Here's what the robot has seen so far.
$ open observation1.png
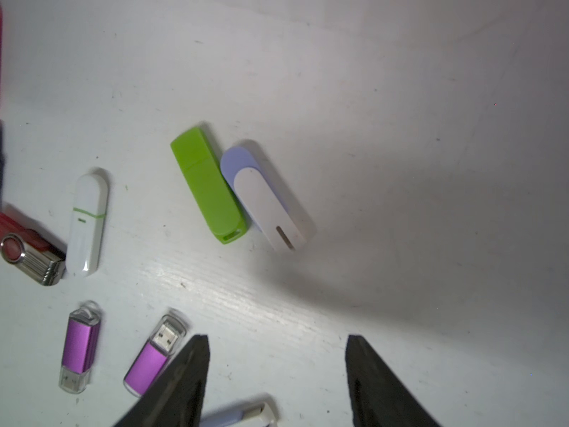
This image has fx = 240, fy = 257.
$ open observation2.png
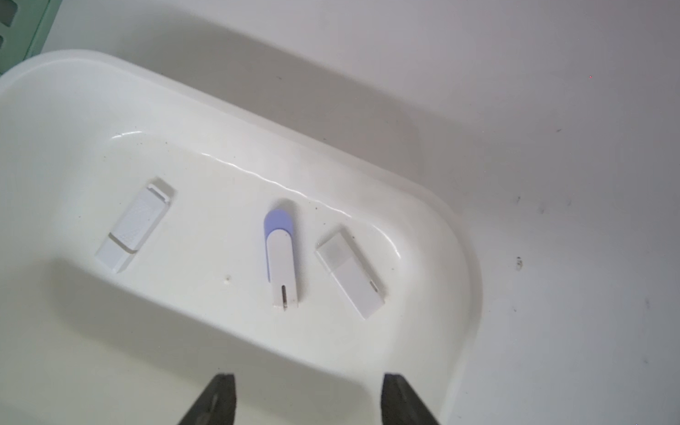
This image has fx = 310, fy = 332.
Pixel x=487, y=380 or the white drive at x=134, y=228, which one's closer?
the white drive at x=134, y=228
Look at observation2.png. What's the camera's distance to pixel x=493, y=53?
approximately 23.3 centimetres
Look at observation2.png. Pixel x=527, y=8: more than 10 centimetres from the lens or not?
yes
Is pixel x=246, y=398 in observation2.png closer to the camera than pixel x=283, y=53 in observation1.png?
no
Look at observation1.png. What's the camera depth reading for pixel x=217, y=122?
approximately 12.5 centimetres
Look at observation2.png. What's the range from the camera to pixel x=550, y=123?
approximately 23.7 centimetres
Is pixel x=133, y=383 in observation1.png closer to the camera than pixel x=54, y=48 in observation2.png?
yes
